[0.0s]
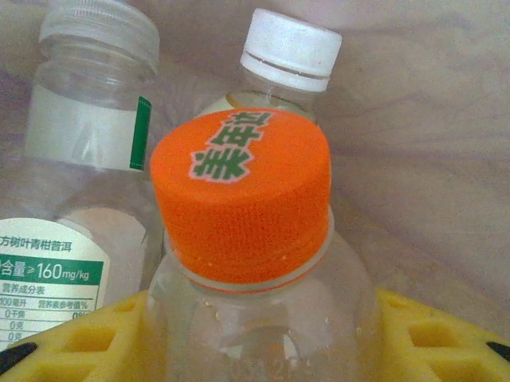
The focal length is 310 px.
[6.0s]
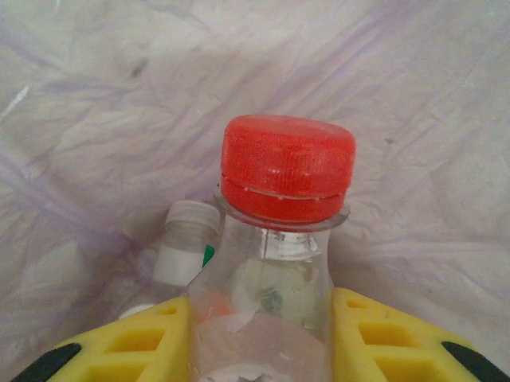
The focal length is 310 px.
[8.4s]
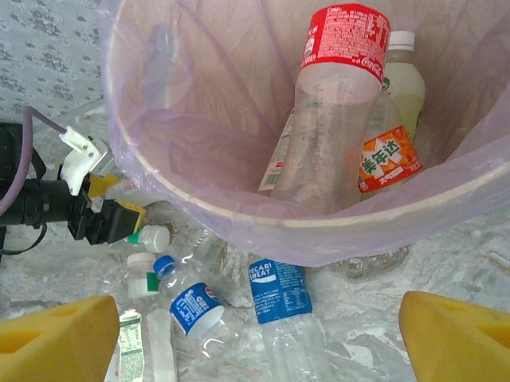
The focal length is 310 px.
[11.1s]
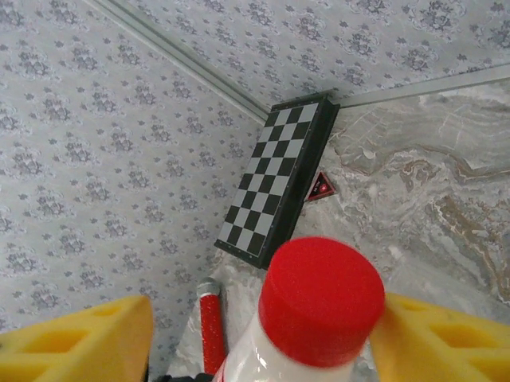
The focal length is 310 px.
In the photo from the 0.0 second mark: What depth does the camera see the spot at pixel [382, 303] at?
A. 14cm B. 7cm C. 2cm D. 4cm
B

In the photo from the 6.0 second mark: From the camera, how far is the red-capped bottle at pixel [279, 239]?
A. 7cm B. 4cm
A

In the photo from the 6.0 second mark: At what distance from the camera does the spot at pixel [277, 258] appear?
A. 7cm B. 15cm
A

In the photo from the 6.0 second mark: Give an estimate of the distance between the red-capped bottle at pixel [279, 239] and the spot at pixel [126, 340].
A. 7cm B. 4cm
B

